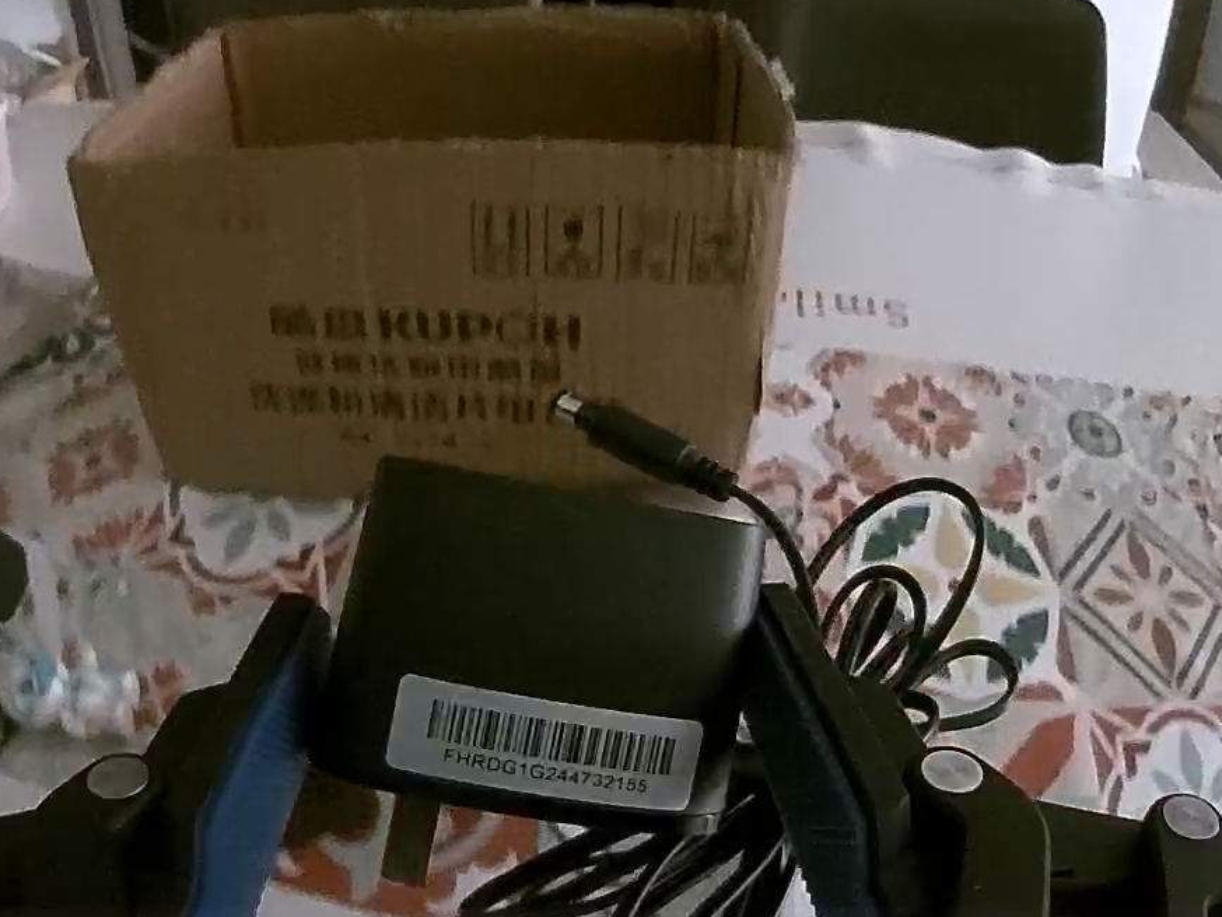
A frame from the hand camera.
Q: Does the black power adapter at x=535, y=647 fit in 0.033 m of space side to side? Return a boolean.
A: false
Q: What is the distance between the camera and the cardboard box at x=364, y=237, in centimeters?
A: 25.9 cm
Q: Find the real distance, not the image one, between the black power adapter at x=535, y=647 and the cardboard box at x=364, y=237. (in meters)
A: 0.185 m
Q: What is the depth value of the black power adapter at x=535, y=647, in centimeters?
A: 9.8 cm
